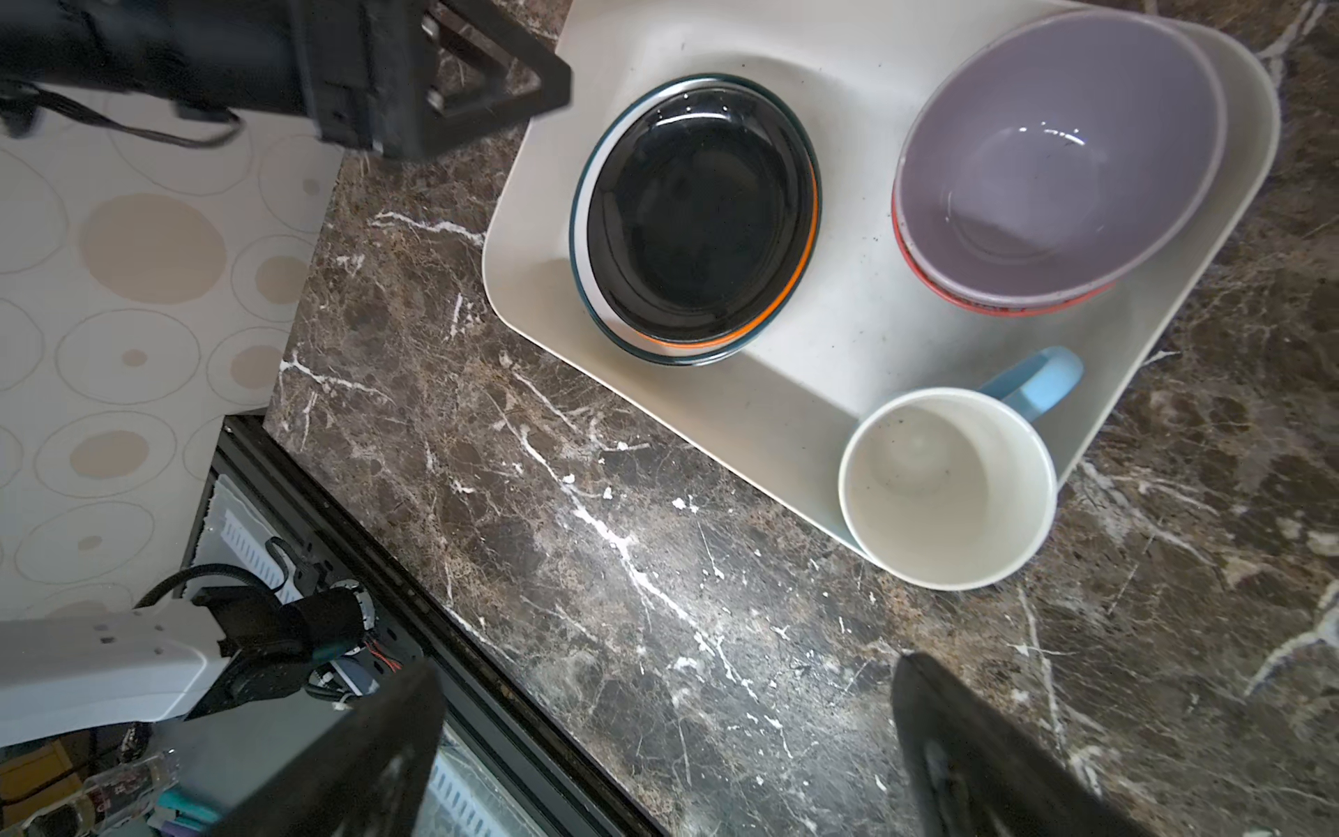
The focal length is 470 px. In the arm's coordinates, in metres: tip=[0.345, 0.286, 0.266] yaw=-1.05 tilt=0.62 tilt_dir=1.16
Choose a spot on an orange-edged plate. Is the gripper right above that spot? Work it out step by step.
Orange-edged plate: pixel (724, 342)
Spot straight below the gripper: (804, 499)
Error right in the picture ≈ -0.047 m
Error up in the picture ≈ 0.099 m
Picture right, in the arm's axes = (cos(yaw), sin(yaw)) = (cos(-1.05), sin(-1.05)) = (0.498, -0.867)
Picture up, in the arm's axes = (-sin(yaw), cos(yaw)) = (0.867, 0.498)
Move = error right × picture right + error up × picture up = -0.047 × (0.498, -0.867) + 0.099 × (0.867, 0.498) = (0.062, 0.090) m
New position = tip + move = (0.345, 0.286) + (0.062, 0.090) = (0.407, 0.376) m
Length of the move = √(0.062² + 0.090²) = 0.109 m
Lined up (within 0.02 m)? 0.109 ≥ 0.02, so no
